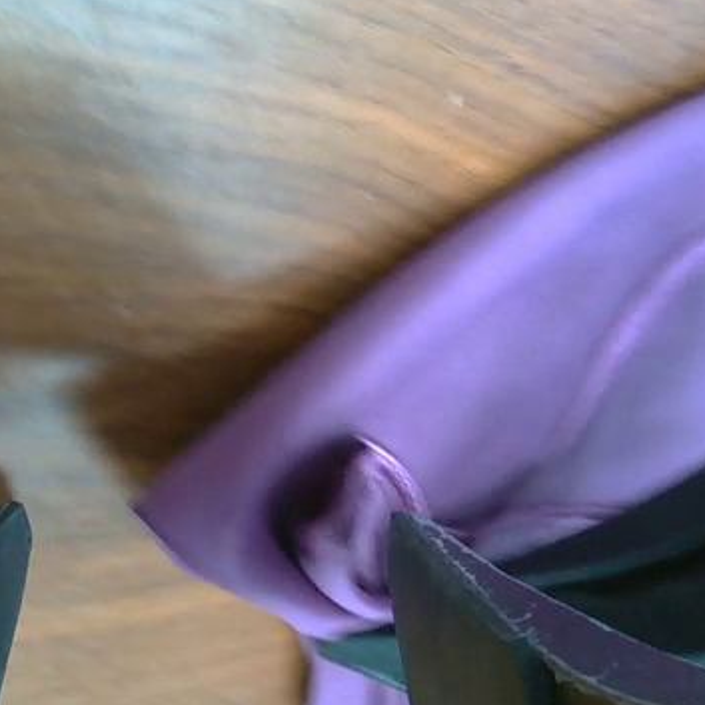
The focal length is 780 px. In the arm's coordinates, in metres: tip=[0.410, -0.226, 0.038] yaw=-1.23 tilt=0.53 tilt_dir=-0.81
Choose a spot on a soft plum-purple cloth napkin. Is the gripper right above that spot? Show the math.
Soft plum-purple cloth napkin: at (616, 326)
Going straight down, the gripper lands at: (174, 482)
Error right in the picture ≈ 0.138 m
Error up in the picture ≈ -0.005 m, ignoring height (the point only appears above the landing spot because of the viewpoint)
Picture right, in the arm's axes = (cos(yaw), sin(yaw)) = (cos(-1.23), sin(-1.23)) = (0.334, -0.942)
Picture up, in the arm's axes = (-sin(yaw), cos(yaw)) = (0.942, 0.334)
Move = error right × picture right + error up × picture up = 0.138 × (0.334, -0.942) + (-0.005) × (0.942, 0.334) = (0.041, -0.132) m
Goal = tip + move = (0.410, -0.226) + (0.041, -0.132) = (0.451, -0.358) m
Length of the move = √(0.041² + (-0.132)²) = 0.138 m
Lined up (within 0.02 m)? 0.138 ≥ 0.02, so no
